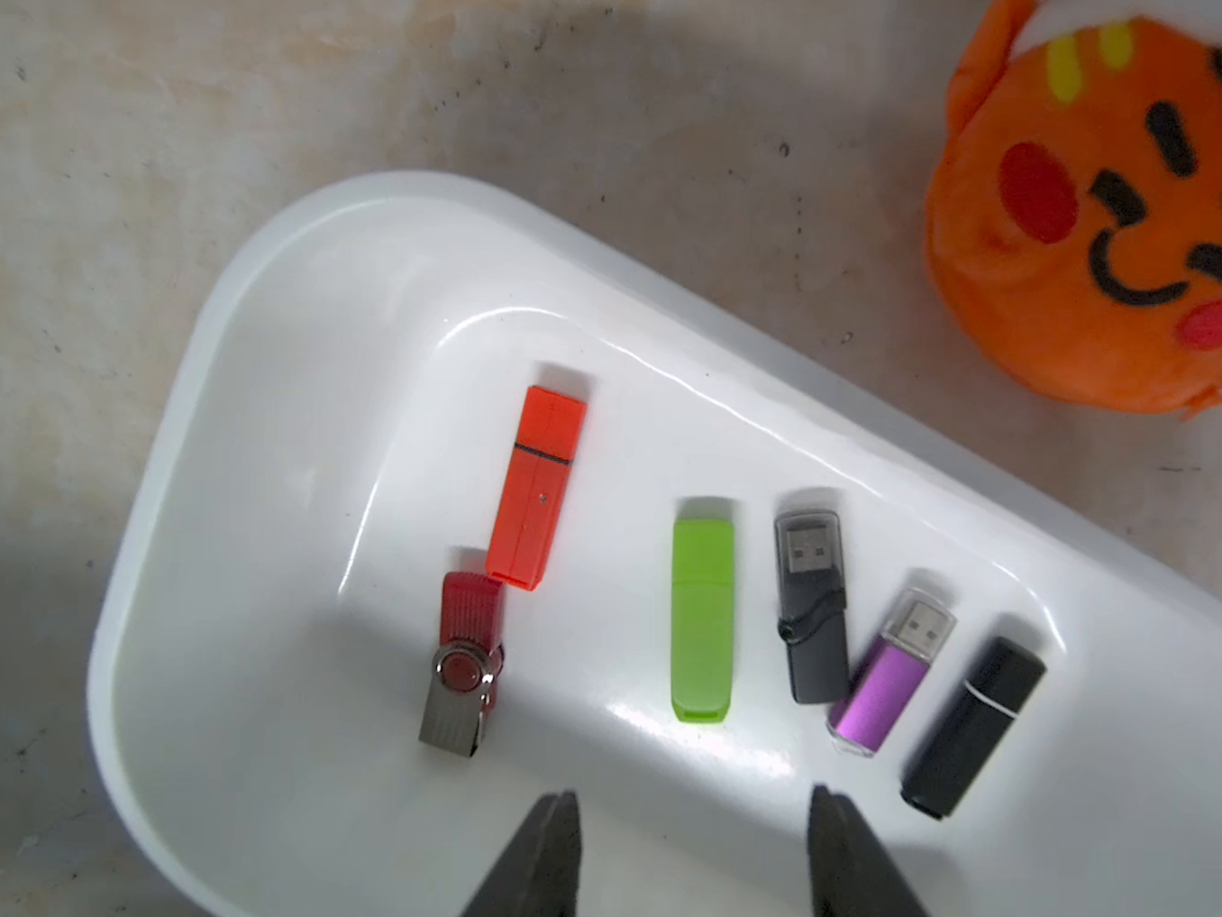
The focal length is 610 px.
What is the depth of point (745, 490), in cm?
18.5
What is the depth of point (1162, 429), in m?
0.177
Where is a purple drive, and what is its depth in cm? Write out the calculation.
Location: (898, 664)
Edges: (846, 745), (935, 599)
Size in pixels = √((935 − 846)² + (745 − 599)²) = 171 px
Physical size ≈ 5.0 cm
Distance from the camera = focal length × physical size ÷ size in pixels = 610 × 5.0 ÷ 171 = 17.8 cm
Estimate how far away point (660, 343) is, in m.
0.178
